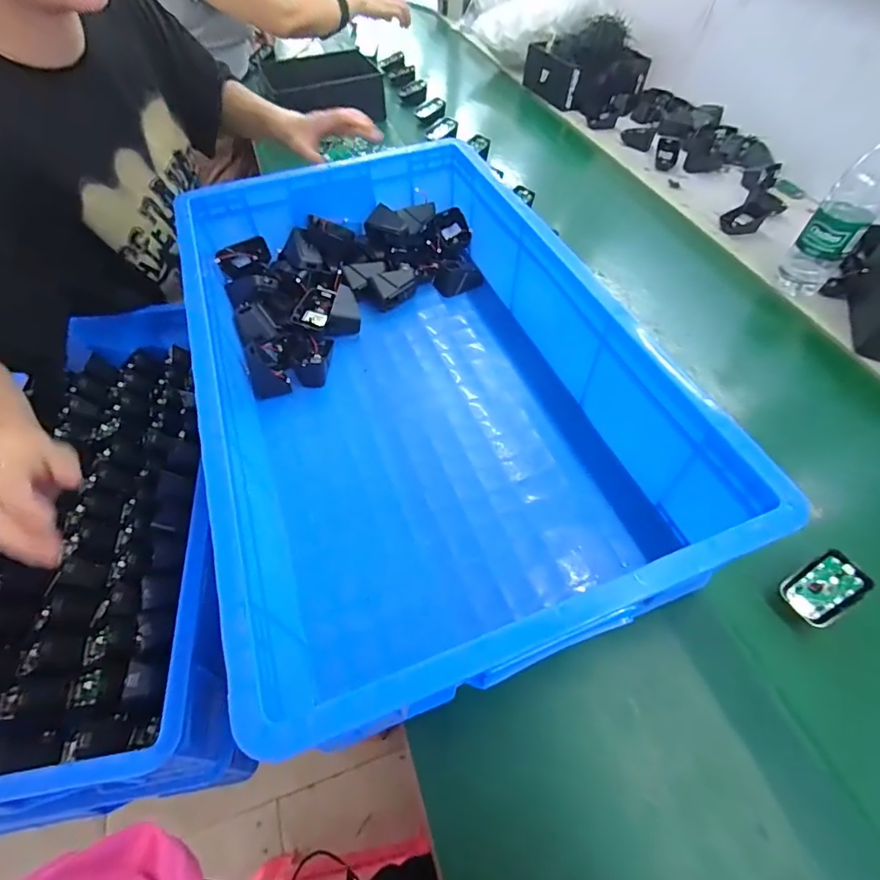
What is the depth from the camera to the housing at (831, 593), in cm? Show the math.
Opposite edges: (794, 612), (854, 563)
Physical size parallel to the image plane ≈ 7.0 cm
Apparent size = √((854 - 794)² + (612 - 563)²) = 77 px
Focal length ≈ 470 px
Depth = focal length · physical size / apparent size = 470 · 7.0 / 77 = 42.7 cm
